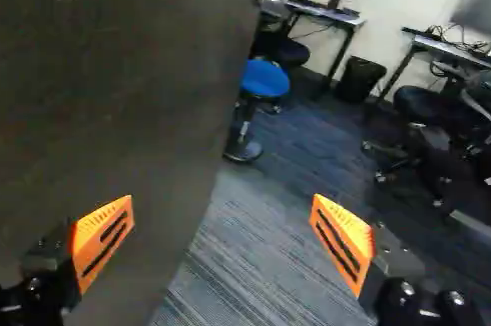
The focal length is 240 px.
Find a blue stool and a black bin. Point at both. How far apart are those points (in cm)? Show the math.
Blue stool: pixel (265, 79), depth ≈ 125.8 cm
Black bin: pixel (360, 81), depth ≈ 240.1 cm
Offset in the image plane ≈ 123.0 cm
Depth offset = 240.1 − 125.8 = 114.3 cm
Total distance = √(offset in the image plane² + depth offset²) = √(123.0² + 114.3²) = 167.9 cm
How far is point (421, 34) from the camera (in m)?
2.048
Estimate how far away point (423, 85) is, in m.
2.272
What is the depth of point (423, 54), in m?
2.163
